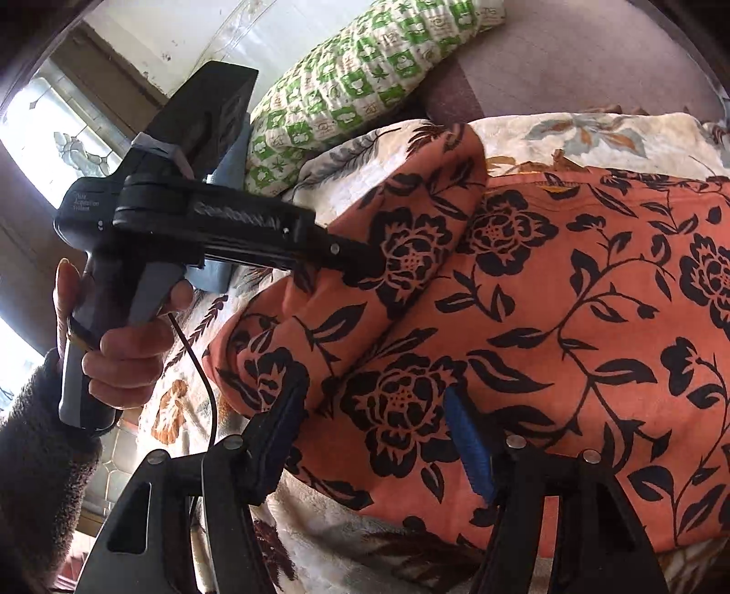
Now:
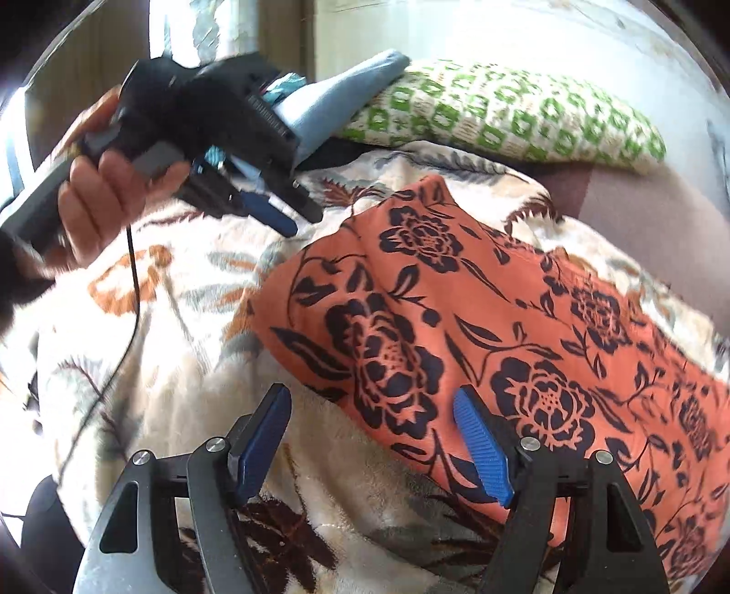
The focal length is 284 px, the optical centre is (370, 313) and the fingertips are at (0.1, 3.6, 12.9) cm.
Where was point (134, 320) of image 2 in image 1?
[181, 441]
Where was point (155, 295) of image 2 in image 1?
[184, 418]
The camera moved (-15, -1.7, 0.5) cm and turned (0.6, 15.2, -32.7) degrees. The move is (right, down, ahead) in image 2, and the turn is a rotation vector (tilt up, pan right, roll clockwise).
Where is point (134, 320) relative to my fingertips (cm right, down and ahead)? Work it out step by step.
In image 1: (181, 441)
Lens distortion: too large to triangulate
Depth ≈ 20.1 cm
Right of the camera ≈ -22.5 cm
Down from the camera ≈ 0.7 cm
From the fingertips = (right, down, depth) - fingertips = (-22.5, 0.7, 20.1) - (0.1, 3.6, 12.9) = (-22.6, -2.9, 7.2) cm
Between the fingers? no
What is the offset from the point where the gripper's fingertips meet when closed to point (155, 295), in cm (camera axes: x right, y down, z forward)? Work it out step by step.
In image 1: (184, 418)
Lens distortion: too large to triangulate
Depth ≈ 22.3 cm
Right of the camera ≈ -21.4 cm
Down from the camera ≈ -1.7 cm
From the fingertips = (right, down, depth) - fingertips = (-21.4, -1.7, 22.3) - (0.1, 3.6, 12.9) = (-21.5, -5.3, 9.4) cm
Between the fingers? no
